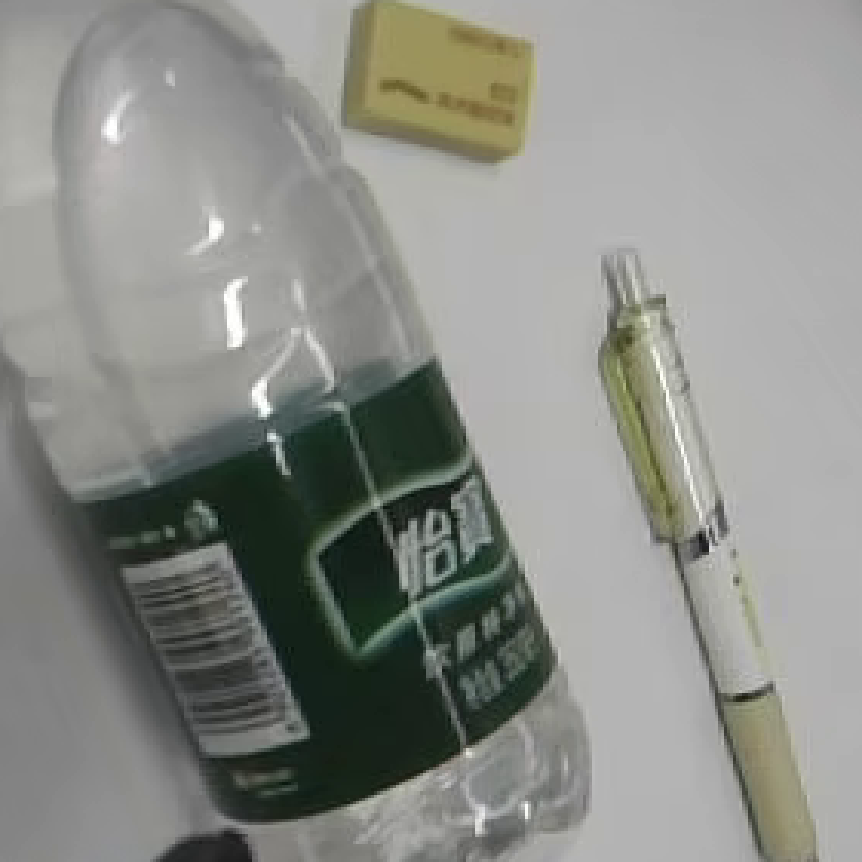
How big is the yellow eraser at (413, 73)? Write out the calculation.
Real size: about 3.3 cm
Opposite edges: (350, 57), (528, 102)
Apparent size = sqrt((528 - 350)^2 + (102 - 57)^2) = 184 px
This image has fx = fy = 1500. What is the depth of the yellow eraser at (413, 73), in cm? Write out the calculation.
Distance from the camera = focal length * real size / apparent size = 1500 * 3.3 / 184 = 26.9 cm
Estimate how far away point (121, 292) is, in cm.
20.6
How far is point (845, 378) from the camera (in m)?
0.328
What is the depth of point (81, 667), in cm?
24.6
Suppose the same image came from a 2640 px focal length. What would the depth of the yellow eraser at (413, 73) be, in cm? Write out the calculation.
Distance from the camera = focal length * real size / apparent size = 2640 * 3.3 / 184 = 47.3 cm
